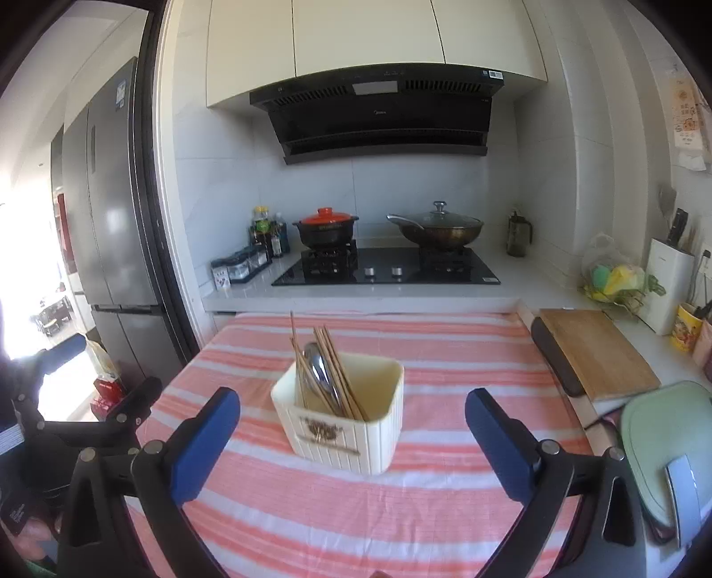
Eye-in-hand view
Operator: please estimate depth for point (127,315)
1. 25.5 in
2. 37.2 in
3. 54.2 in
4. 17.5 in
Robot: 2
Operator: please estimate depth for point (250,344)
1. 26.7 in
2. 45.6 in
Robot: 1
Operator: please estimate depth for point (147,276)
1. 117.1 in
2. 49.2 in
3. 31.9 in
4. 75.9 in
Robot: 3
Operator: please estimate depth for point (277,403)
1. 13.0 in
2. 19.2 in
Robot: 1
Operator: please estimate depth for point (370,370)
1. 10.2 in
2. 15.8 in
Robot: 2
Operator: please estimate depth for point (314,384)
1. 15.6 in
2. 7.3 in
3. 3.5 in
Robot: 1
